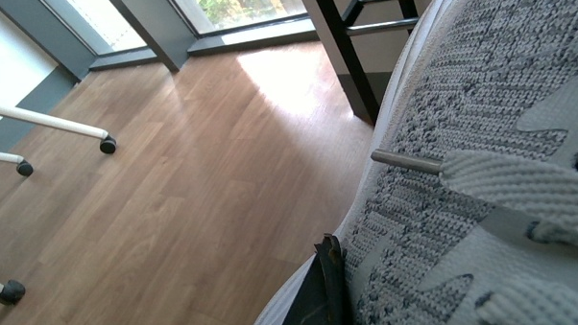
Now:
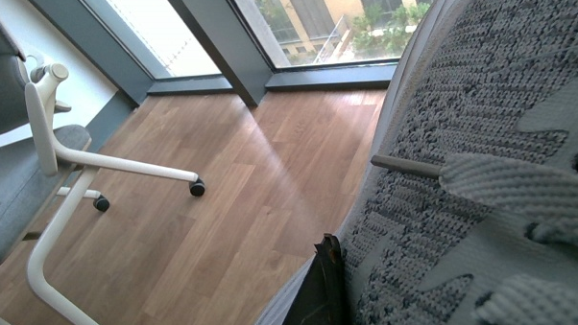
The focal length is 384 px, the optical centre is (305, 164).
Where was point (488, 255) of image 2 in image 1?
on the gripper
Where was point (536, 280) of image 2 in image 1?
on the gripper
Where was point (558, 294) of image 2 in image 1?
on the gripper
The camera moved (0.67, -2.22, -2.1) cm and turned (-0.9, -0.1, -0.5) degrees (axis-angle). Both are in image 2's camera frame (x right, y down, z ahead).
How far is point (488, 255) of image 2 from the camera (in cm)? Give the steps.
Match in image 1: it moves with the camera, so can't triangulate
Depth ~ 6.5 cm
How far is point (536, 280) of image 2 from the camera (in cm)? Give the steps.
Match in image 1: it moves with the camera, so can't triangulate
Depth ~ 5.7 cm
